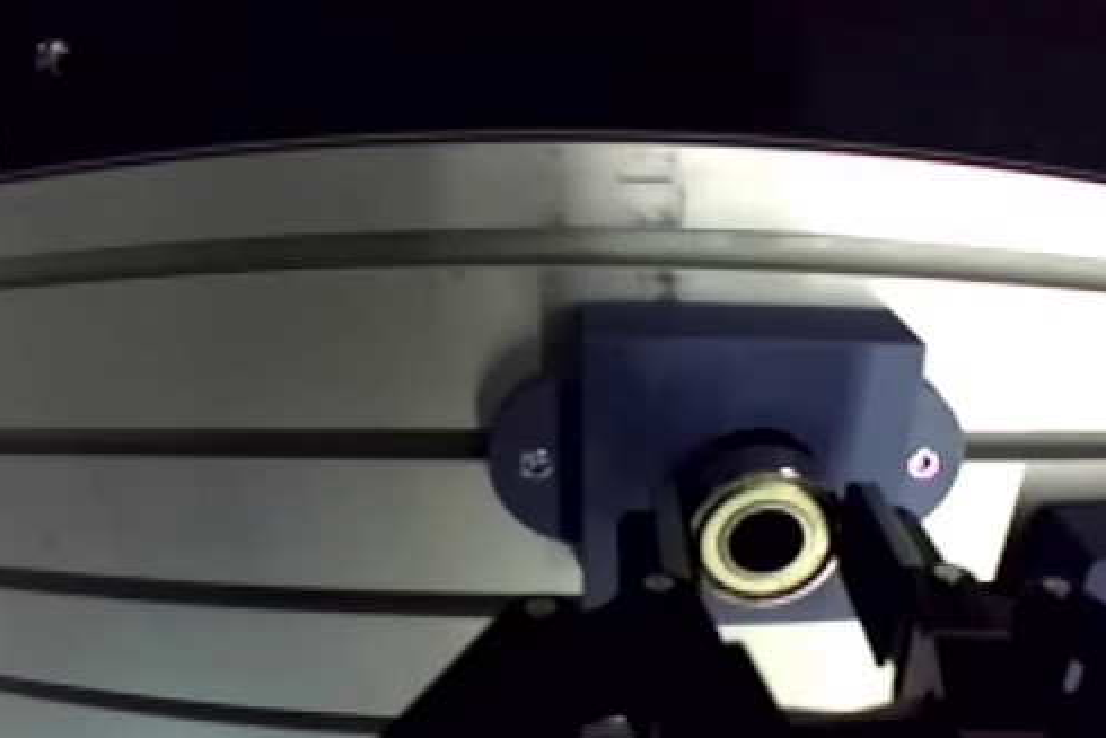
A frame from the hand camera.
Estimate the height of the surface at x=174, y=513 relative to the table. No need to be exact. It's 0 millimeters up.
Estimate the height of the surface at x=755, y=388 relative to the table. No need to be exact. It's 28 millimeters up.
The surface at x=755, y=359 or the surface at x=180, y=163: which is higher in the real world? The surface at x=755, y=359 is higher.
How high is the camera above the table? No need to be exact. It's 191 millimeters up.
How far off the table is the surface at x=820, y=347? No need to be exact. It's 27 millimeters up.
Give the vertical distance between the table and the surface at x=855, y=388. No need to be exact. Its height is 27 millimeters.
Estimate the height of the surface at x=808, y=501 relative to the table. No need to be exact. It's 44 millimeters up.
